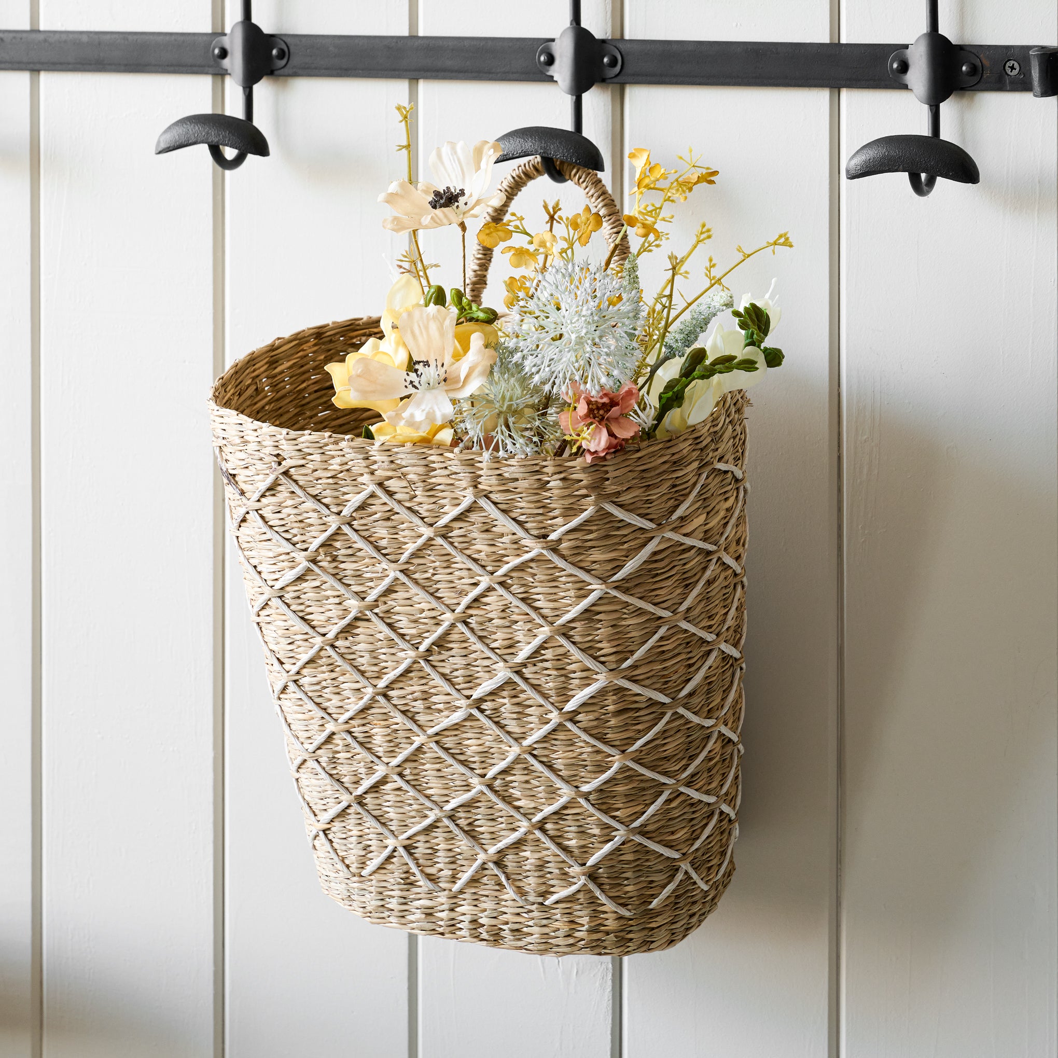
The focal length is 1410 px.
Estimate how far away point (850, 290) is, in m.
1.044
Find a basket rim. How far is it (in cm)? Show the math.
Position in the image: (427, 447)
Edges: (210, 392), (744, 405)
Span in pixels = √((744 − 210)² + (405 − 392)²) = 534 px
True span ≈ 31.0 cm
Depth = focal length × true span / span in pixels = 1410 × 31.0 / 534 = 81.9 cm
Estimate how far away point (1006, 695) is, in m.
1.048
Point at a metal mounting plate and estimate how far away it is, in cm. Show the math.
Position in the image: (934, 68)
Edges: (889, 66), (982, 71)
Span in pixels = √((982 − 889)² + (71 − 66)²) = 93 px
True span ≈ 6.7 cm
Depth = focal length × true span / span in pixels = 1410 × 6.7 / 93 = 101.6 cm
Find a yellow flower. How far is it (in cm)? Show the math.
Position in the image: (418, 383)
Edges: (333, 398), (492, 349)
Span in pixels = √((492 − 333)² + (398 − 349)²) = 166 px
True span ≈ 9.7 cm
Depth = focal length × true span / span in pixels = 1410 × 9.7 / 166 = 82.4 cm
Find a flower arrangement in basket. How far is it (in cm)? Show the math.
Position in the image: (510, 565)
Edges: (497, 146), (510, 946)
Span in pixels = √((510 − 497)² + (946 − 146)²) = 800 px
True span ≈ 48.6 cm
Depth = focal length × true span / span in pixels = 1410 × 48.6 / 800 = 85.7 cm
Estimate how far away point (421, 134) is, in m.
1.054
